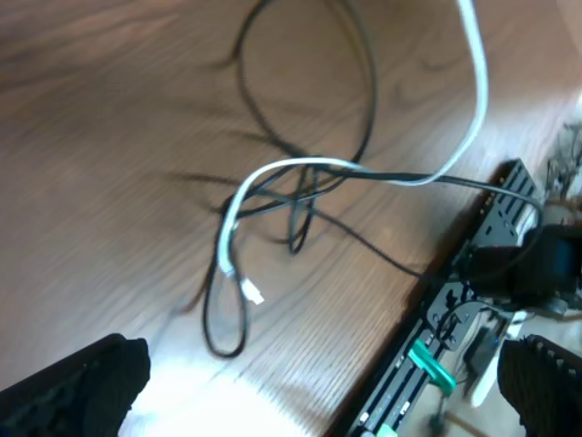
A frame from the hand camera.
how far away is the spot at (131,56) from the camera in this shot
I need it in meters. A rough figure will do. About 0.34 m from the camera.
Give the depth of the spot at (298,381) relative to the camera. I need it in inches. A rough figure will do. The depth is 15 in.
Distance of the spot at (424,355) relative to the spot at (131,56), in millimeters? Around 406 mm, point to point.
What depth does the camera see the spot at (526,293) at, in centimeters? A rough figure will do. 38 cm or so.
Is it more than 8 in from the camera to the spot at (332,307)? yes
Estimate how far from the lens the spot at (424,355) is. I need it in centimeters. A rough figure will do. It's 42 cm away.
